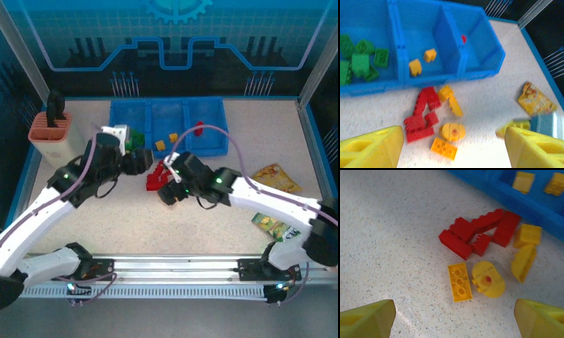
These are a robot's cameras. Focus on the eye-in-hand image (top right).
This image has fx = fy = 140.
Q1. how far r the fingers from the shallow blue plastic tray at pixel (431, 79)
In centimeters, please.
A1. 26.9

